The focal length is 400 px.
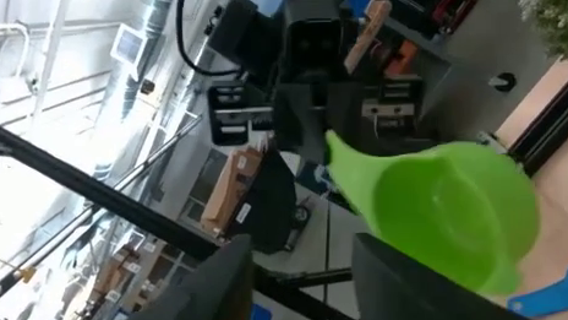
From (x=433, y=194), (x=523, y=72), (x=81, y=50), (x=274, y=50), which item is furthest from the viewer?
(x=81, y=50)

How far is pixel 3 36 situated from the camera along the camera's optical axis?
2.621 metres

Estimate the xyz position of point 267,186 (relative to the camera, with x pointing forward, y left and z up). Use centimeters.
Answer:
(519.4, 22.5, -36.0)

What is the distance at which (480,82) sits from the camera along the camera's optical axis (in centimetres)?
293.9

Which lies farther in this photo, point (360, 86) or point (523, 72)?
point (523, 72)

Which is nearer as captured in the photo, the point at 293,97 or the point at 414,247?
the point at 414,247

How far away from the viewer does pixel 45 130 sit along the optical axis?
356.0 centimetres

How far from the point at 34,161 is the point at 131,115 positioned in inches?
161.44

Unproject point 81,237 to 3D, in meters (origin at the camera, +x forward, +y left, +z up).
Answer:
(4.025, 2.153, -0.819)

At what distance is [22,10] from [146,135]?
213.7 cm

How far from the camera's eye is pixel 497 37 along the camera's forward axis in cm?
310.0

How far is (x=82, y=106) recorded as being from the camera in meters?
3.934

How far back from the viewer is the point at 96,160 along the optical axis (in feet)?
13.629

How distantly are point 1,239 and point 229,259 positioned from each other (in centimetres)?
412.3

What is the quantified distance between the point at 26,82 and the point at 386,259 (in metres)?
3.675

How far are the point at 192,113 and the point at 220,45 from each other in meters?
4.672

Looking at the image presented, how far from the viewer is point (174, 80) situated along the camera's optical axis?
4.801 metres

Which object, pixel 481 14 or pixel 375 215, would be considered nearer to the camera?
pixel 375 215

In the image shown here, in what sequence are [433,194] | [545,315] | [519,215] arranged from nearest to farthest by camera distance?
[519,215], [433,194], [545,315]

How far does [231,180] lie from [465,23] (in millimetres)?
3123

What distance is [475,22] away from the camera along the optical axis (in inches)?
145.58

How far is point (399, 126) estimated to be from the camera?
339 millimetres

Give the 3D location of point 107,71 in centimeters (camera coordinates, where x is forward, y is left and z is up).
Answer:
(412.4, 187.8, 93.1)
